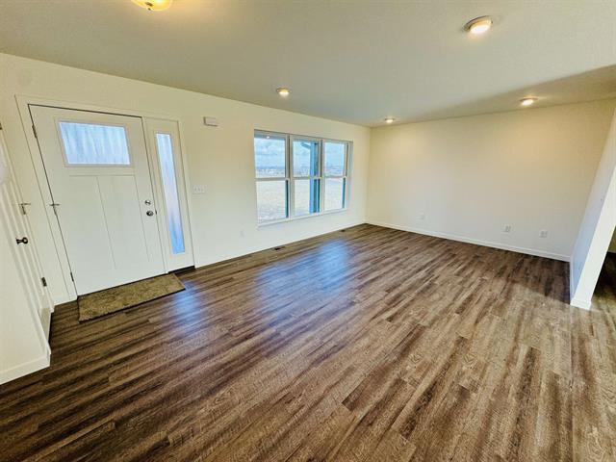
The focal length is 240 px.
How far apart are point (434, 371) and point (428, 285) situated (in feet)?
4.97

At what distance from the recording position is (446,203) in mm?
5188

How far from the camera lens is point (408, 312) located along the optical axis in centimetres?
262

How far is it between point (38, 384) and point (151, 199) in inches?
80.9

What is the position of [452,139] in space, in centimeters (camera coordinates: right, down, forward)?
(289, -184, 487)

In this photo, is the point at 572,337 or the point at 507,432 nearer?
the point at 507,432

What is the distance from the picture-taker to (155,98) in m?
2.98

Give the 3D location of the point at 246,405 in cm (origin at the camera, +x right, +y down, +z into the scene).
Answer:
(-40, 114, 160)

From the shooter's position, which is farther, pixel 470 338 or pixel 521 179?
pixel 521 179

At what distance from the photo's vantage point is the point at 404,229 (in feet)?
19.6

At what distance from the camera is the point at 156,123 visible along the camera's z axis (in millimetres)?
3043

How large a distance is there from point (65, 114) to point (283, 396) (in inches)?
133

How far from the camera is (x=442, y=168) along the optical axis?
5.11 meters

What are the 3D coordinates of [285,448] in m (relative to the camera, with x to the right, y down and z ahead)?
(-0.13, 1.20, 1.35)

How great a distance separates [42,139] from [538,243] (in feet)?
22.9

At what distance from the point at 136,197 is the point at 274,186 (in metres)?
2.20

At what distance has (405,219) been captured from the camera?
233 inches

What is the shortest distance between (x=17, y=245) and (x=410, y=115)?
537 cm

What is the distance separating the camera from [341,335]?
2.25 meters

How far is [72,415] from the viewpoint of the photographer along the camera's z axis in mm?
1529

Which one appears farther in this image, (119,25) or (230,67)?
(230,67)

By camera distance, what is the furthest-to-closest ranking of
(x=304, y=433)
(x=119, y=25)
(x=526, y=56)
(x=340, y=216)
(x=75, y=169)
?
(x=340, y=216) > (x=75, y=169) > (x=526, y=56) > (x=119, y=25) > (x=304, y=433)

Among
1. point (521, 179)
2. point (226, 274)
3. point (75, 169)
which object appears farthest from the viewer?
point (521, 179)
